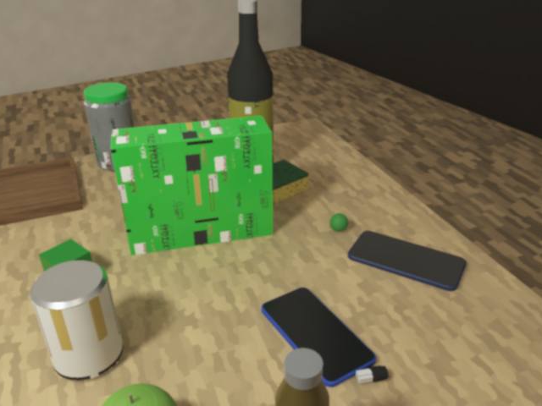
Which is at less depth: the tray at x=13, y=195 or the box at x=194, y=183?
(A) the box
(B) the tray
(A)
Find the distance between the jar at x=107, y=117 and the camera.
(A) 46.3cm
(B) 90.1cm
(C) 175.1cm
(B)
Which is the closer of the two, the phone at x=408, y=260 or the surface at x=118, y=397?
(A) the surface at x=118, y=397
(B) the phone at x=408, y=260
(A)
For the surface at x=495, y=210 and the surface at x=99, y=207, whose distance to the camera is larger?
(A) the surface at x=495, y=210
(B) the surface at x=99, y=207
(A)
